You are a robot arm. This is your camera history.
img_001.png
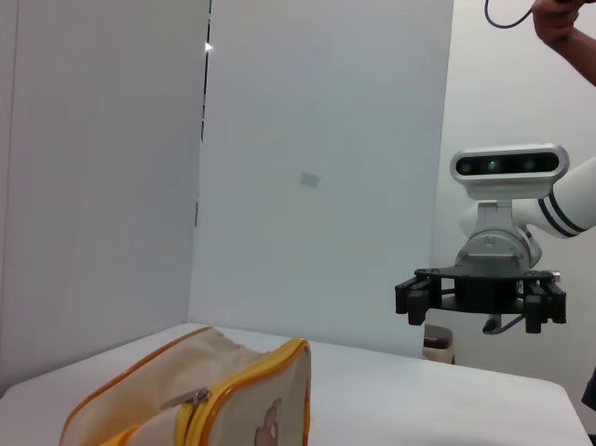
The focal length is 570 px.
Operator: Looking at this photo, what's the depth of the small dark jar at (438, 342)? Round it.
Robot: 125 centimeters.
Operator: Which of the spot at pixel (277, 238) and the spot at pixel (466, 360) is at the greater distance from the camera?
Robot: The spot at pixel (466, 360).
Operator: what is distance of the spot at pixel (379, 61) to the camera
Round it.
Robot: 88 centimeters.
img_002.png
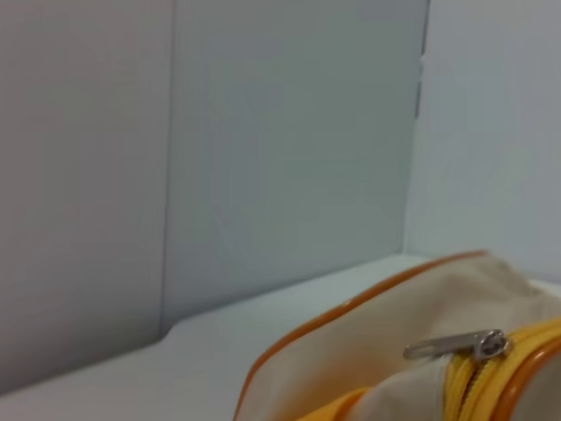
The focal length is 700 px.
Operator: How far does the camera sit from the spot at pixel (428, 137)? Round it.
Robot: 87 centimeters.
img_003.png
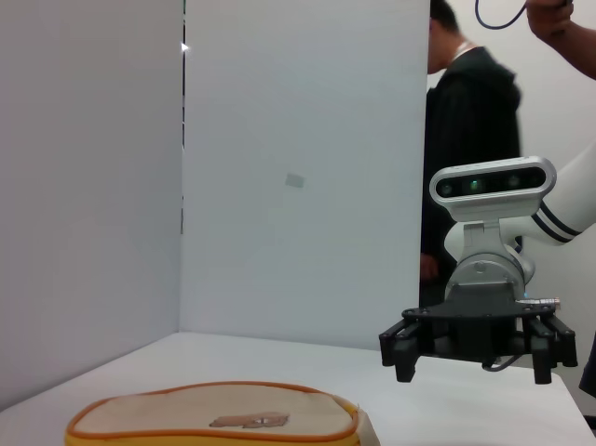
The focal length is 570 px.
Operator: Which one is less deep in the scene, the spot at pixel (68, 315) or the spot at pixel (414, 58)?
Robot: The spot at pixel (68, 315).
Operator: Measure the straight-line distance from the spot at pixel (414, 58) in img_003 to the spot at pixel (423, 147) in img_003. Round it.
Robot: 13 centimeters.
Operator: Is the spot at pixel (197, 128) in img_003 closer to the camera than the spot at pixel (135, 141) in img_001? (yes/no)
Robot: No.
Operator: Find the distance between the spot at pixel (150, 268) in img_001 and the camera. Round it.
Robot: 87 centimeters.
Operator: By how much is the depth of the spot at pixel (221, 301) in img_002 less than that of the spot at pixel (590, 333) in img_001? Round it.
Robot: 100 centimeters.
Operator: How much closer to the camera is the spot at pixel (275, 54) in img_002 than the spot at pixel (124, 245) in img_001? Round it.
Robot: 17 centimeters.
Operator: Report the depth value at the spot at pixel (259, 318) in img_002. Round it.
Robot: 59 centimeters.
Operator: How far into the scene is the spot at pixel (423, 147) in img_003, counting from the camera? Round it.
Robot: 85 centimeters.
